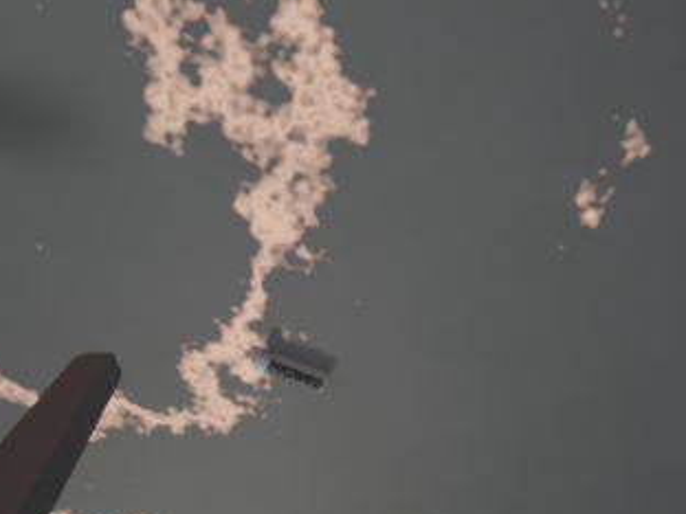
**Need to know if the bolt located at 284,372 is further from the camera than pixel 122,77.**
Yes.

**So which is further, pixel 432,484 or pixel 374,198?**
Pixel 432,484.

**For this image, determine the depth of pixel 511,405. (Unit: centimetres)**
24.8 cm.

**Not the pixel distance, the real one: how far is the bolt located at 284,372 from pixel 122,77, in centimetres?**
11.4 cm.

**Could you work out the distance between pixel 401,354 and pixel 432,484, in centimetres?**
6.4 cm.

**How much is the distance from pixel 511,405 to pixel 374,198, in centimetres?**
9.4 cm.

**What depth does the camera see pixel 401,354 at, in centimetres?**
24.8 cm.

